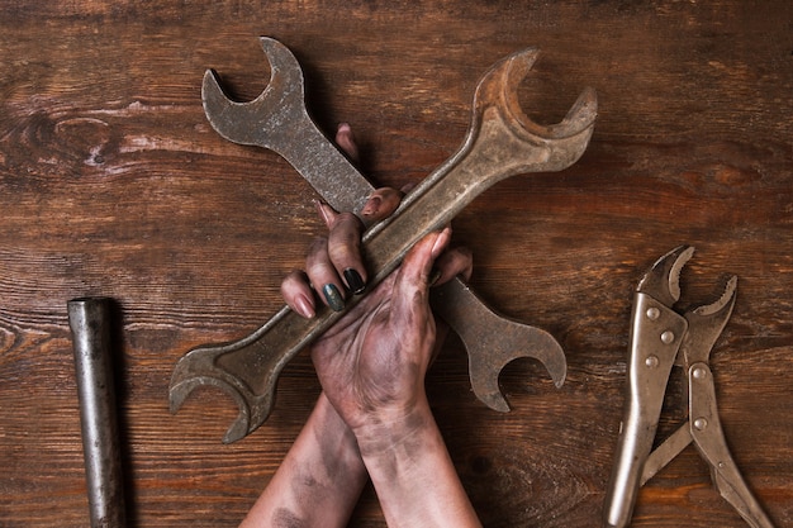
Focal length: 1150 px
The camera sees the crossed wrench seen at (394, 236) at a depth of twenty-nine inches.
